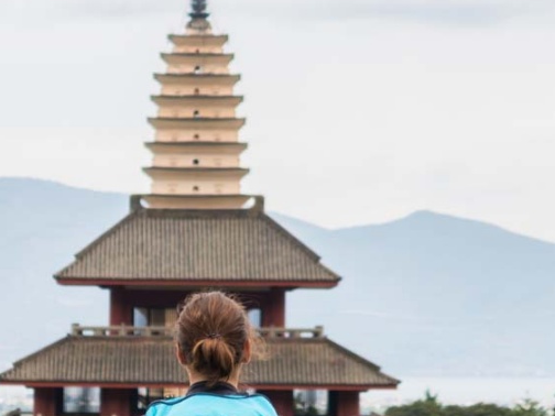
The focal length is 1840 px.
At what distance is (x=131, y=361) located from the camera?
47817 mm

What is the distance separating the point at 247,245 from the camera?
51.6 metres

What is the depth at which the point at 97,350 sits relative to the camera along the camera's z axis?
48.3 meters

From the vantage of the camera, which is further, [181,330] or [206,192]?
[206,192]

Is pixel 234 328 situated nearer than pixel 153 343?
Yes

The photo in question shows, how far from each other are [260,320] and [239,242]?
3.01 m

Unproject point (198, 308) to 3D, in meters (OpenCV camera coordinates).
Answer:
(-0.29, 0.38, 6.86)

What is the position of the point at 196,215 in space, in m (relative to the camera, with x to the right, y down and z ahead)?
(-2.32, 0.20, 52.86)

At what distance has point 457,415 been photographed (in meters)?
75.1

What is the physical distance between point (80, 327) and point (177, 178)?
990cm

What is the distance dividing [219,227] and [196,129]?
7.09 metres

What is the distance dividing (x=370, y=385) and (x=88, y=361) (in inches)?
290

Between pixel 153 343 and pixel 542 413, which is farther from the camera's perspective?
pixel 542 413

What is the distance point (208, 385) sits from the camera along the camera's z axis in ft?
22.5

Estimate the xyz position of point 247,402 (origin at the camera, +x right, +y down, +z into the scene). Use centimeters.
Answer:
(-11, 72, 678)

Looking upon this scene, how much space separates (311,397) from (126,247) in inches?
261

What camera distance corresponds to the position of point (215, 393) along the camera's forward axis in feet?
22.4

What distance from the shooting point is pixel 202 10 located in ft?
207

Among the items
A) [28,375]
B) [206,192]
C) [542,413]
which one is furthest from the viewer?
[542,413]

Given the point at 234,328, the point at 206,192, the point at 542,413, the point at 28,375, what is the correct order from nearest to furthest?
the point at 234,328 → the point at 28,375 → the point at 206,192 → the point at 542,413

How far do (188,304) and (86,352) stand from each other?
137 ft

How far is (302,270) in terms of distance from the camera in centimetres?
5040

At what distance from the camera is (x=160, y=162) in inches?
2291
